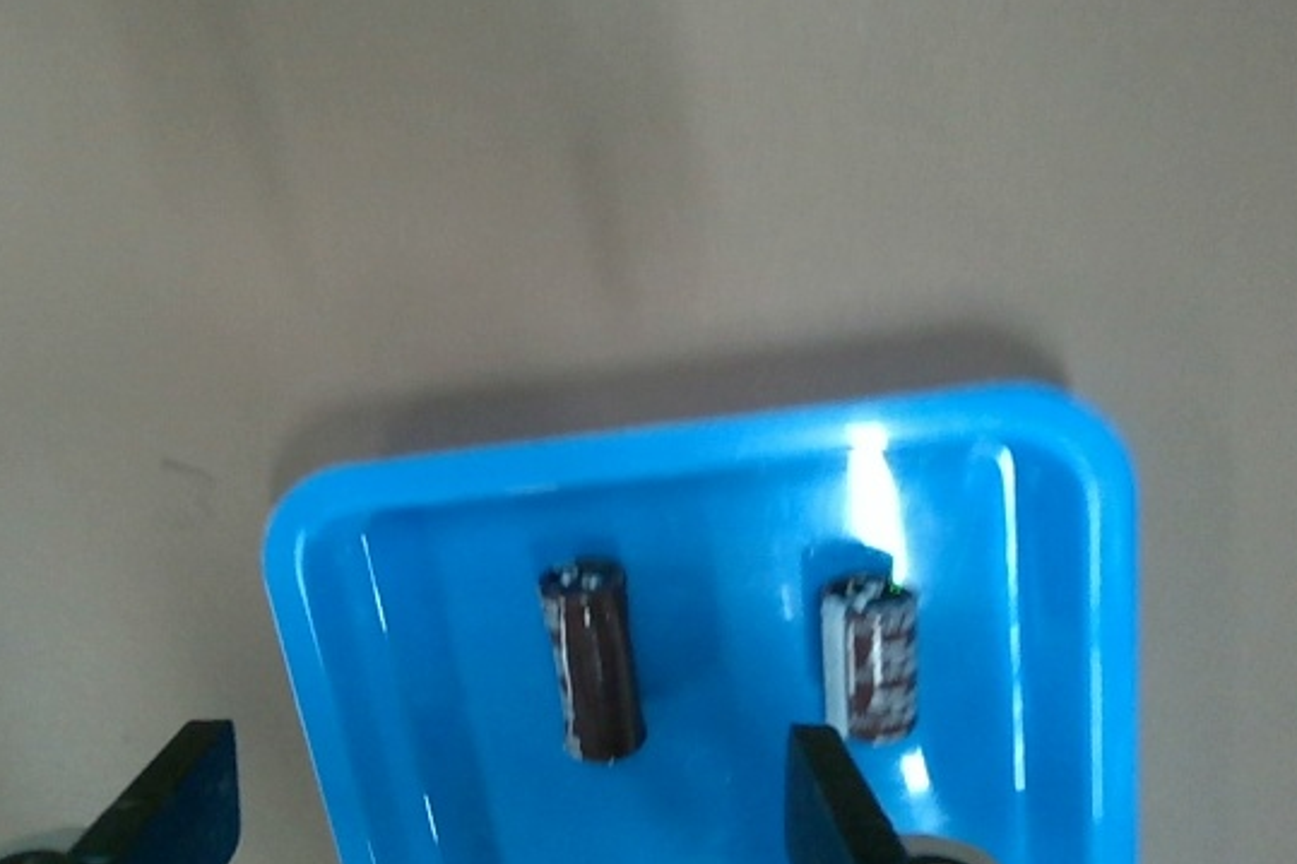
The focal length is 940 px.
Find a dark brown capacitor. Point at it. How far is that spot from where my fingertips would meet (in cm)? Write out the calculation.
Where the fingertips would meet: pixel (512, 774), depth ≈ 16.4 cm
Dark brown capacitor: pixel (588, 590), depth ≈ 29.0 cm
Ahead = object depth − fingertip depth = 29.0 − 16.4 = 12.6 cm
Right of the fingertips ≈ 1.6 cm
Down from the fingertips ≈ -1.0 cm
Distance = √(ahead² + right² + down²) = √(12.6² + 1.6² + (-1.0)²) = 12.7 cm
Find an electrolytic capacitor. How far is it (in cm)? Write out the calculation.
Position in the image: (865, 610)
Edge pixels: (867, 575), (872, 741)
Apparent size = √((872 − 867)² + (741 − 575)²) = 166 px
Physical size ≈ 5.2 cm
Depth = focal length × physical size ÷ apparent size = 940 × 5.2 ÷ 166 = 29.4 cm
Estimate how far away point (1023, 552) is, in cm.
29.6
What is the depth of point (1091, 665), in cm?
27.7
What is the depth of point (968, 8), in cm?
25.9
